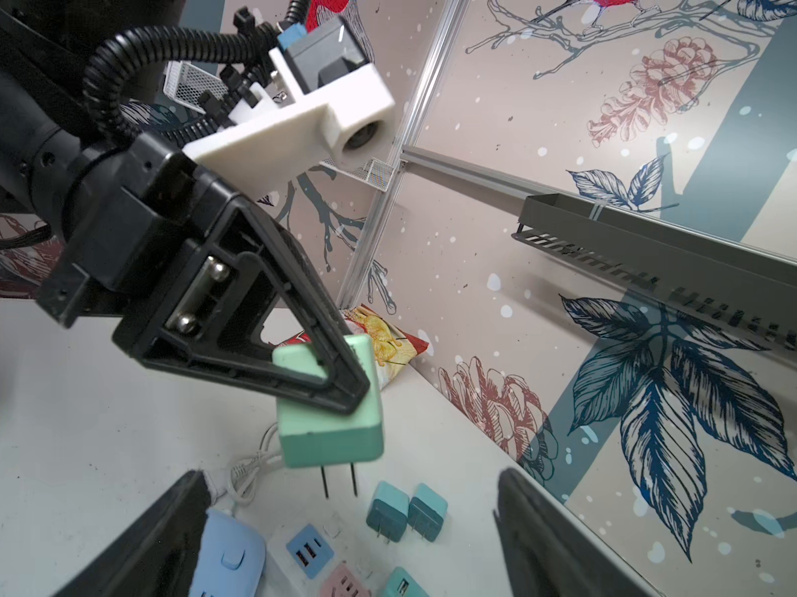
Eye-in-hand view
(1) Would the teal USB charger plug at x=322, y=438 lead if the power strip and the teal USB charger plug got reeled in toward the camera together?
Solution: yes
(2) Suppose a leash fixed at the camera lets a toy go as far as the teal USB charger plug at most. Could the toy get to the power strip?
Solution: no
